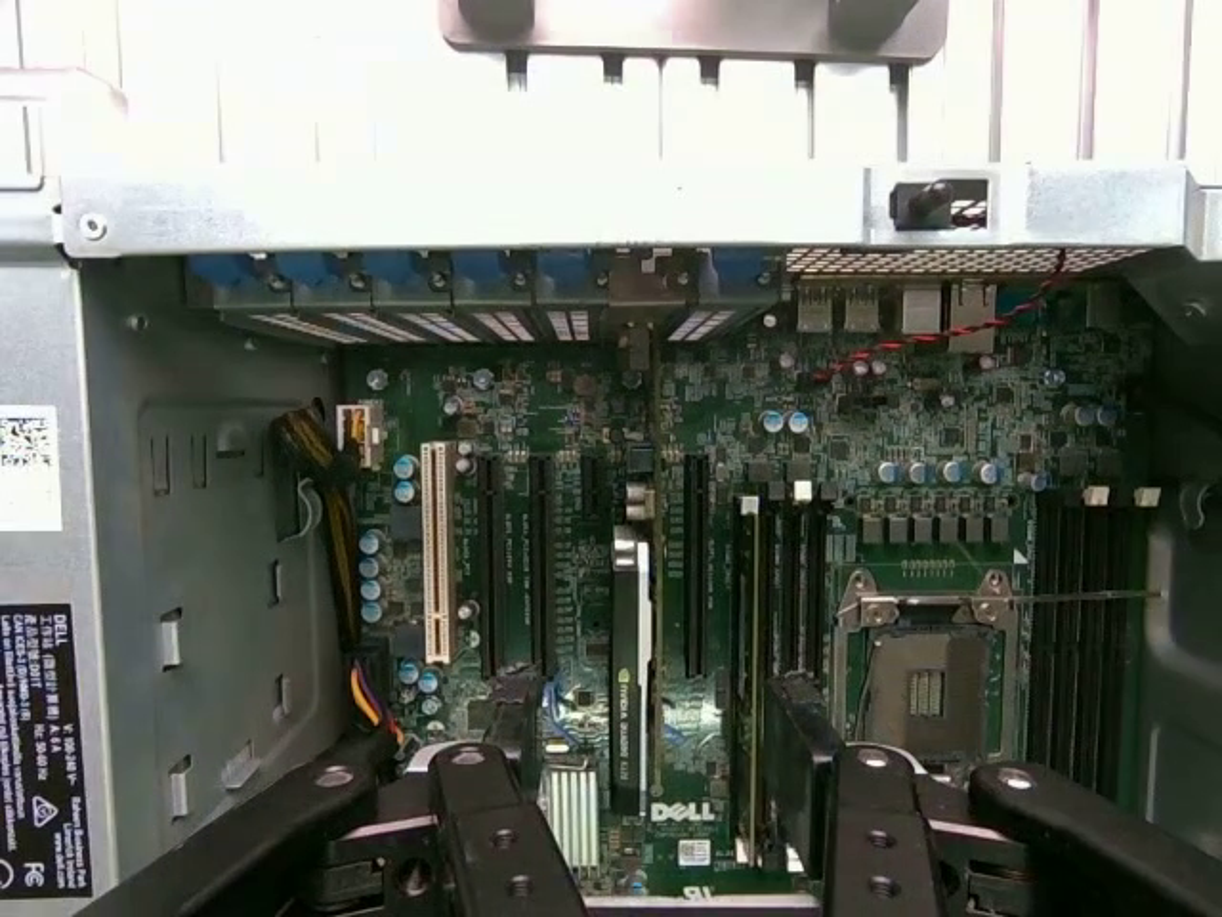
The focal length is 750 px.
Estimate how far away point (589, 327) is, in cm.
24.1
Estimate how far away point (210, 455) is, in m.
0.203
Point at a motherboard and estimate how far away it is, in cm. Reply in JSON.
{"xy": [652, 505], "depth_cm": 23.0}
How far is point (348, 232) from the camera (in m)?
0.146
